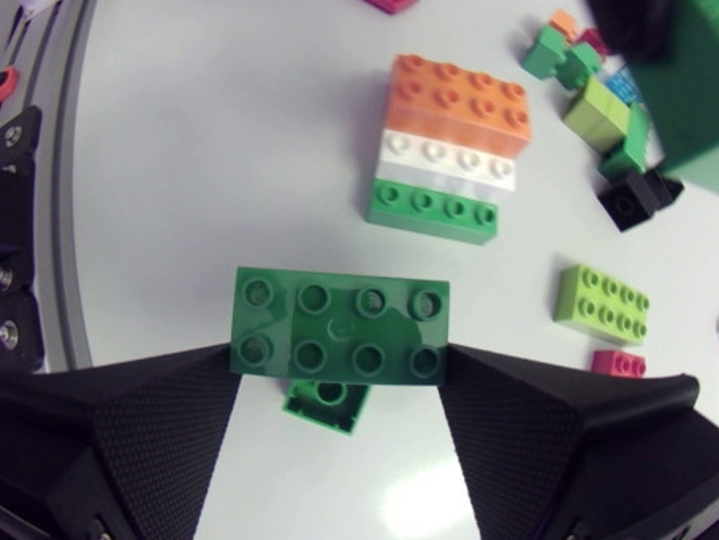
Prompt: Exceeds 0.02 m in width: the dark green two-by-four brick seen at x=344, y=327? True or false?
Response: true

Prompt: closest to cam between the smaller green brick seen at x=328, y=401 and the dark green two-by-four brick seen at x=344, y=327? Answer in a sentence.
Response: Comparing the smaller green brick seen at x=328, y=401 and the dark green two-by-four brick seen at x=344, y=327, the smaller distance from the camera belongs to the dark green two-by-four brick.

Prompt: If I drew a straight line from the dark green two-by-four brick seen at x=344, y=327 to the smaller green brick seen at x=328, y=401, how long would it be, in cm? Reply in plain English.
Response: Straight-line distance, the dark green two-by-four brick seen at x=344, y=327 to the smaller green brick seen at x=328, y=401: 5.0 cm.

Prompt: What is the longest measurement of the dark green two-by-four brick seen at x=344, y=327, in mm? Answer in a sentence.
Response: The estimated length of the dark green two-by-four brick seen at x=344, y=327 is 68 mm.

